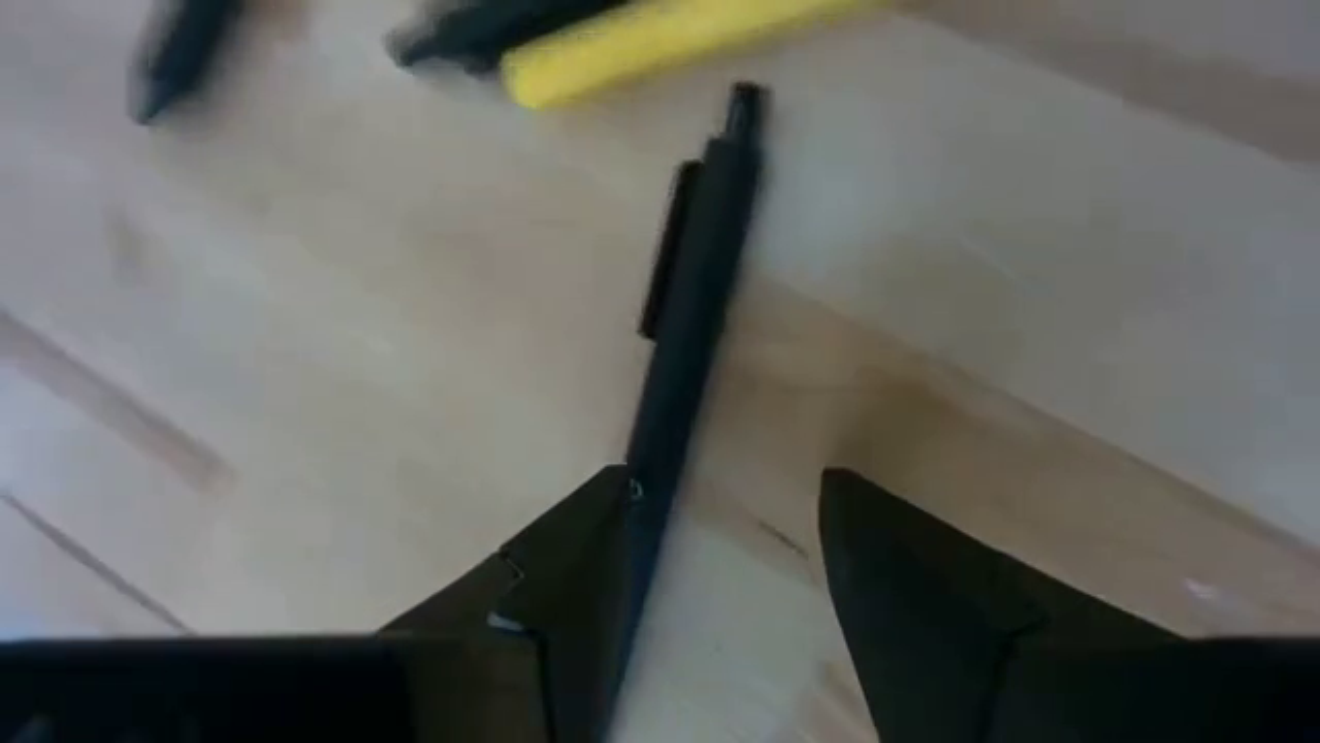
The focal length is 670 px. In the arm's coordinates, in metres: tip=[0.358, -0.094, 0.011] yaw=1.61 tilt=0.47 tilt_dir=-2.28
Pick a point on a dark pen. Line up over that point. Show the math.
Dark pen: at (691, 292)
Spot straight below the gripper: (730, 493)
Error right in the image ≈ -0.006 m
Error up in the image ≈ 0.033 m
Image right, in the arm's axes = (cos(yaw), sin(yaw)) = (cos(1.61), sin(1.61)) = (-0.039, 0.999)
Image up, in the arm's axes = (-sin(yaw), cos(yaw)) = (-0.999, -0.039)
Move = error right * image right + error up * image up = -0.006 * (-0.039, 0.999) + 0.033 * (-0.999, -0.039) = (-0.033, -0.007) m
Target = tip + move = (0.358, -0.094) + (-0.033, -0.007) = (0.325, -0.101) m
Distance to move = sqrt((-0.033)^2 + (-0.007)^2) = 0.034 m
Lined up to begin with (within 0.02 m)? 0.034 >= 0.02, so no
